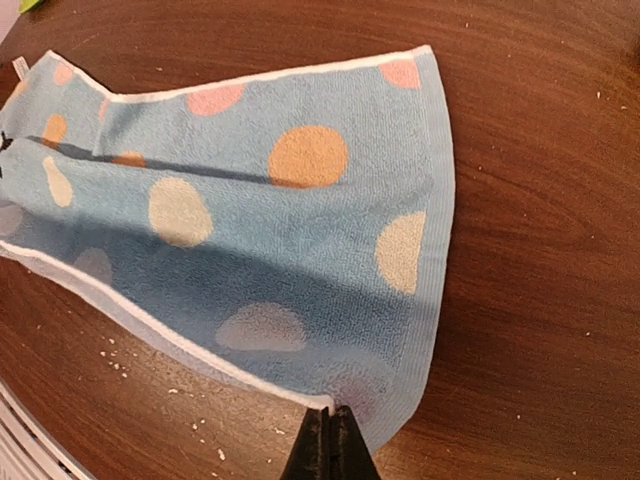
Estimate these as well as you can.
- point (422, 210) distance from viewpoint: 17.0 cm
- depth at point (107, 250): 19.5 cm
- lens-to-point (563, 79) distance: 17.4 cm
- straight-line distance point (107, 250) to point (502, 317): 24.2 cm
